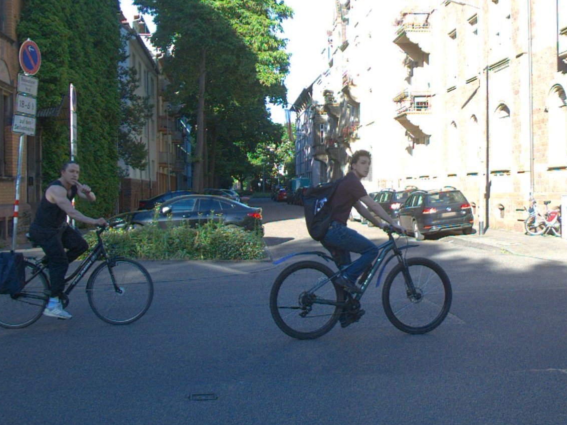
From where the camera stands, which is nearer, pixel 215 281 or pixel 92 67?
pixel 215 281

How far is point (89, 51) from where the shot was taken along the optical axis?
31448 mm

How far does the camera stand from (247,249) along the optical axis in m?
18.3

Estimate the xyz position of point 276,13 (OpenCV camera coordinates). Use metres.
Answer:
(-0.33, -9.20, 39.09)

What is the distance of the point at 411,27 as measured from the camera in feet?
117

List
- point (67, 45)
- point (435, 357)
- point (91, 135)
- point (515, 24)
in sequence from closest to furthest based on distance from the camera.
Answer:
point (435, 357)
point (515, 24)
point (67, 45)
point (91, 135)

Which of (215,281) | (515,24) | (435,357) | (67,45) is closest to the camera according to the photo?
(435,357)

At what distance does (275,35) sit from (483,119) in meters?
15.8

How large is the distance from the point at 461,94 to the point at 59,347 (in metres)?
26.2

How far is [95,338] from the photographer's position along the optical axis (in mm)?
8391

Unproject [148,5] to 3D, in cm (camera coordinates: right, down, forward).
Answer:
(-785, -1150, 4754)

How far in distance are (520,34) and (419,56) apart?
13.8 meters

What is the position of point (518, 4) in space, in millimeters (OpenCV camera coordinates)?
(7285, -6166, 24511)

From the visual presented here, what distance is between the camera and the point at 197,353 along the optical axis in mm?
7355

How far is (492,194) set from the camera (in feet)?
89.5

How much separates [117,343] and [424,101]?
29493mm

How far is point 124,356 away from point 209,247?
1110cm

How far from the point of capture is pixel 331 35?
259 ft

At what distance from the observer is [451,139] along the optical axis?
33.8 meters

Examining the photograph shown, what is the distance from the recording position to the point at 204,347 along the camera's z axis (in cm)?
767

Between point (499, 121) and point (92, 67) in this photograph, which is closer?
point (499, 121)

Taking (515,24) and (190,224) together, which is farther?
(515,24)

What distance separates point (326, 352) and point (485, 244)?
14.3 m
